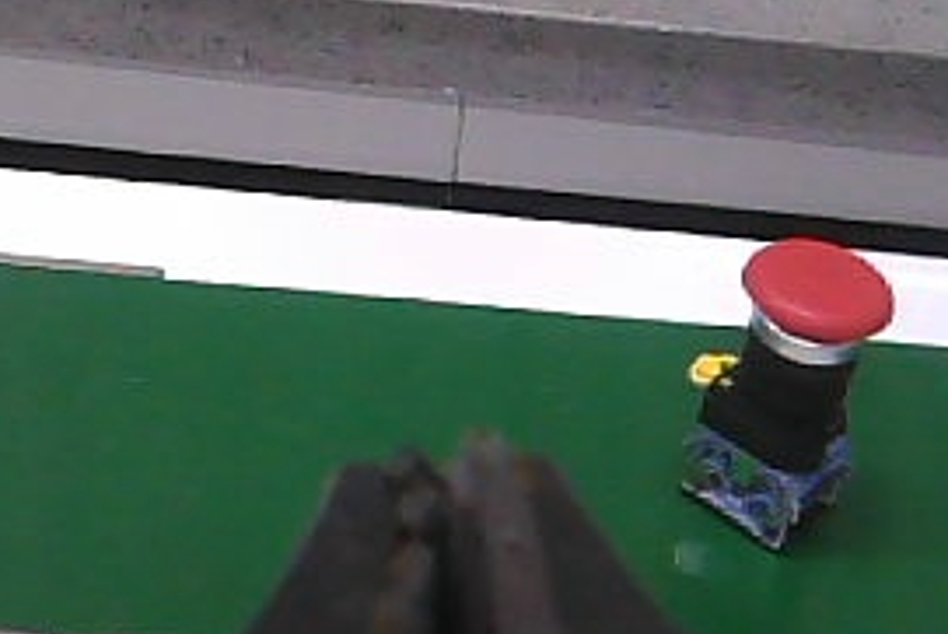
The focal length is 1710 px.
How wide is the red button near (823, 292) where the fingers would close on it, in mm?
about 35 millimeters

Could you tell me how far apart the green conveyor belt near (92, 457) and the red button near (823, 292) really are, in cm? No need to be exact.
about 20 centimeters

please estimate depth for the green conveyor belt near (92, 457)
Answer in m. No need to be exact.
about 0.46 meters

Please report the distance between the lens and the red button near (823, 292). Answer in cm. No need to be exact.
about 43 centimeters

